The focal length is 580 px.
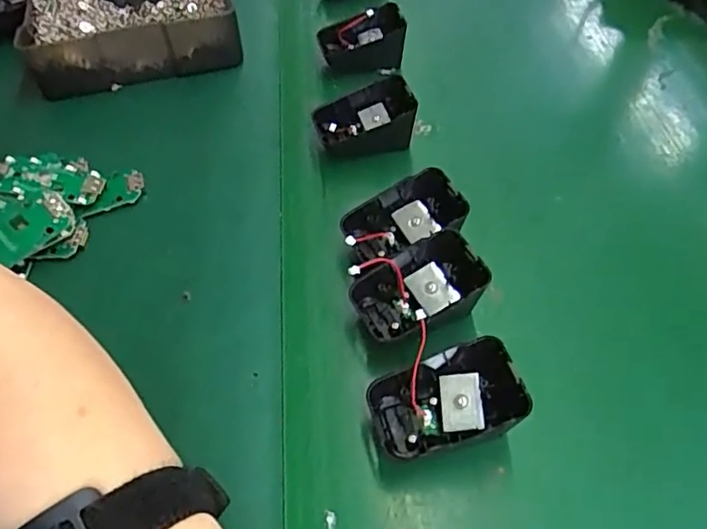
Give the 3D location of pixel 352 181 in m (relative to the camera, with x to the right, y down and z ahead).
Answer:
(-0.001, -0.057, 0.396)

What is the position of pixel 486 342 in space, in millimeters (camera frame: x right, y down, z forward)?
(64, 37, 280)

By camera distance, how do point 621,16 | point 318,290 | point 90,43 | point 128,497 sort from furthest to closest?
point 621,16
point 90,43
point 318,290
point 128,497

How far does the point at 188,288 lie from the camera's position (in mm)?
336

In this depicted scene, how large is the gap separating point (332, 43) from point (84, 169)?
219 millimetres

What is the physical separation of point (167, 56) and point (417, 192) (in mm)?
238

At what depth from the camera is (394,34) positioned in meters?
0.460

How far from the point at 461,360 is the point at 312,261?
0.115 meters

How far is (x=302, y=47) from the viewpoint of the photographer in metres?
0.492

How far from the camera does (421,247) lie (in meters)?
0.325

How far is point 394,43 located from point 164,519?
0.388 metres

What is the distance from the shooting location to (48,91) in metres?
0.444

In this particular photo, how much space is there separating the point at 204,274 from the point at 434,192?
145mm

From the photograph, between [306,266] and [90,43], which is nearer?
[306,266]

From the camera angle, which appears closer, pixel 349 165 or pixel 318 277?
pixel 318 277

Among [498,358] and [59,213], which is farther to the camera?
[59,213]

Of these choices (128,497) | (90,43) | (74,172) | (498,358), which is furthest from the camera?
(90,43)

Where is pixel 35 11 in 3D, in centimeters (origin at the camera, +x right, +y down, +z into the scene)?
(-25.2, -20.1, 46.2)

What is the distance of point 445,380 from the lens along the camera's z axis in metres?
0.288

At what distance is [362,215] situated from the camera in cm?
35.0

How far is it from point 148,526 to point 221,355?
12.6 centimetres

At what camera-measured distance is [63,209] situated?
1.153 feet

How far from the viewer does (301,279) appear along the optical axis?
350 millimetres
